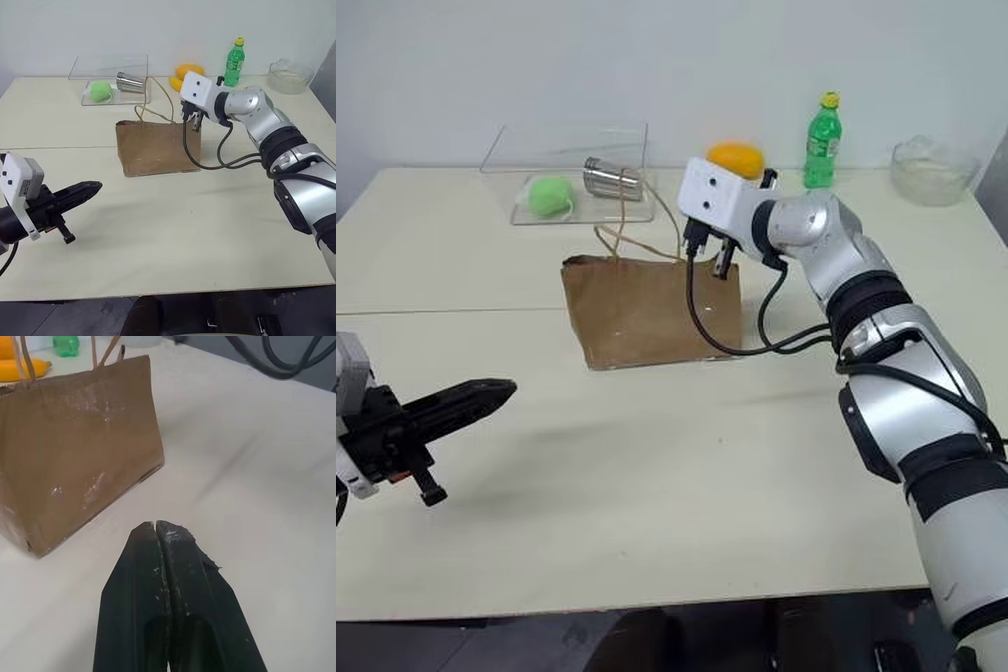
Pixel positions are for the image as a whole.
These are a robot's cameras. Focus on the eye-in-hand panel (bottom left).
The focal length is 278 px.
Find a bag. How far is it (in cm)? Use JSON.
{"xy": [63, 441], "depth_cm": 24.3}
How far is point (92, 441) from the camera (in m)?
0.267
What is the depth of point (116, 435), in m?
0.288
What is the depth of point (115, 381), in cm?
27.4
